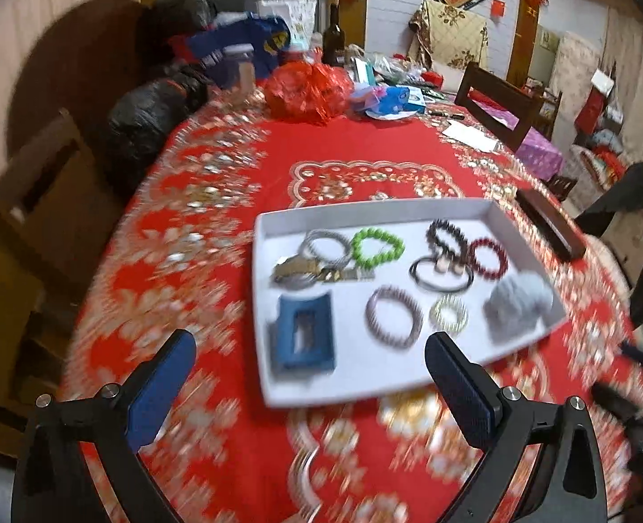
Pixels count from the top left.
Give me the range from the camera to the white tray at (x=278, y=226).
323 mm.
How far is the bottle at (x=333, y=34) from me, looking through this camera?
644 mm.
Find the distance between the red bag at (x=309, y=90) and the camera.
532 mm.
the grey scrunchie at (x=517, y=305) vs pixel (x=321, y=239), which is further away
Pixel (x=321, y=239).
